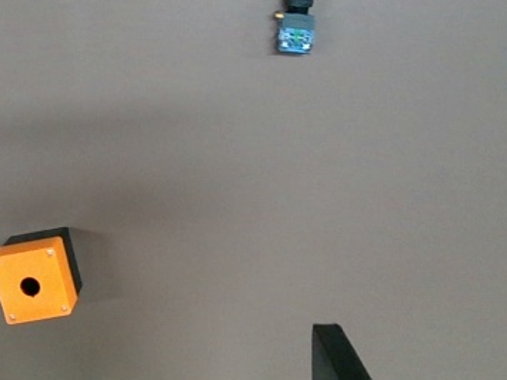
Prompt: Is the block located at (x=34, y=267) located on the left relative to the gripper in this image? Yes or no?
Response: Yes

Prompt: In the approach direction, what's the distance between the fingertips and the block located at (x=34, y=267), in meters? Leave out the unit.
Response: 0.402

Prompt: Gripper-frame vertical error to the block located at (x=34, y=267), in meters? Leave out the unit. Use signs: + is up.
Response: -0.126

